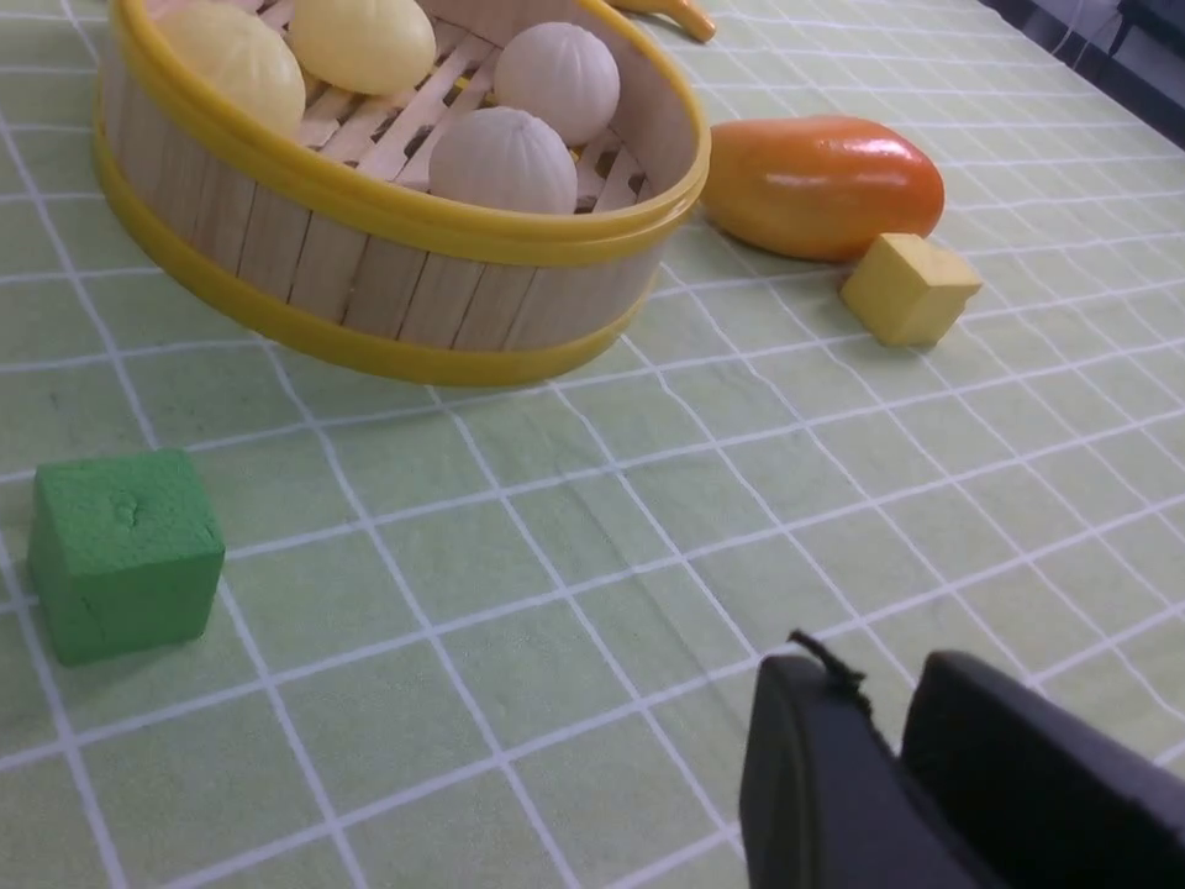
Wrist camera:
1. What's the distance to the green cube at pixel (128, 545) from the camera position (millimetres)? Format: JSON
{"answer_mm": 247}
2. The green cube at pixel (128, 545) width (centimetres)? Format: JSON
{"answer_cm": 4.6}
